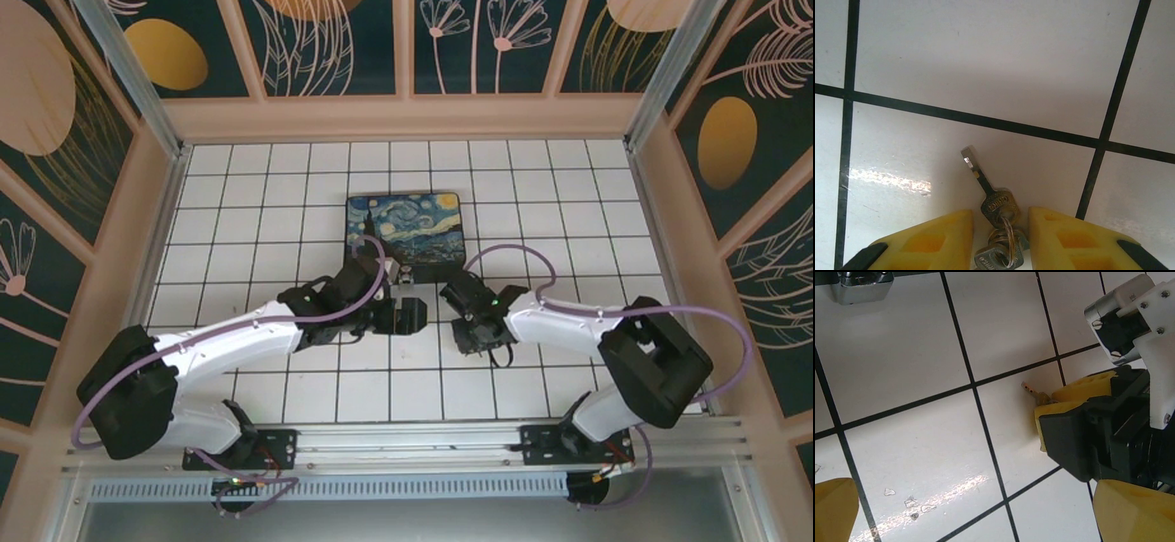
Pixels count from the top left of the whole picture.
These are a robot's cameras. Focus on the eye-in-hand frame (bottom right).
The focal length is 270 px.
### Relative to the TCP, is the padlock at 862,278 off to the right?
No

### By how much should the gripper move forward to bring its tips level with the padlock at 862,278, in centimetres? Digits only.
8.7

